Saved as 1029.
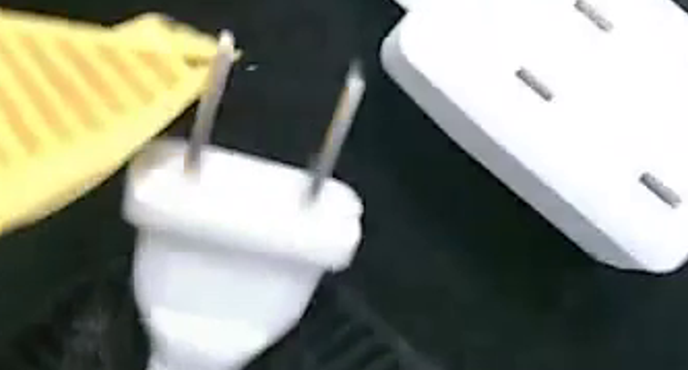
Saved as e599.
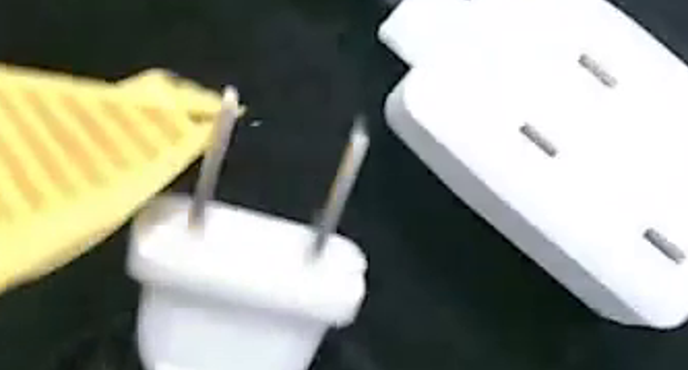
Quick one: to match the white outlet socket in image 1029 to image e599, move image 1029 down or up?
down

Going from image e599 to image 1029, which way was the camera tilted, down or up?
down

